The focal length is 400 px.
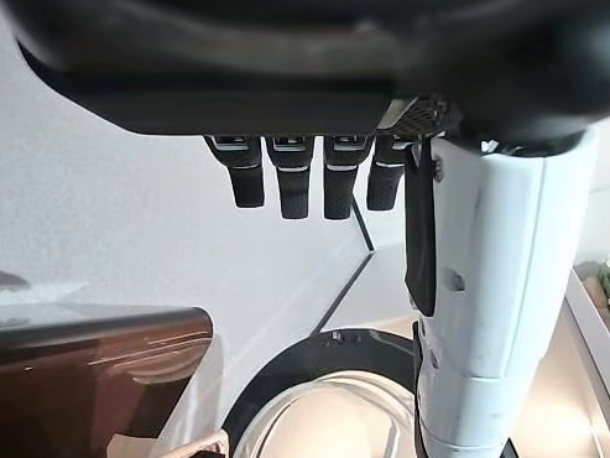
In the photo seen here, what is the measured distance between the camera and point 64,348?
0.331 meters

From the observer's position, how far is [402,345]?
0.483 m

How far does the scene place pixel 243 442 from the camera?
516 millimetres

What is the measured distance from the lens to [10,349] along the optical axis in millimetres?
300

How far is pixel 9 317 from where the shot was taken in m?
0.613

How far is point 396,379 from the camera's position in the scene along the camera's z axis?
46.7 centimetres

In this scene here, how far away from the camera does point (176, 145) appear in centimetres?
97.4
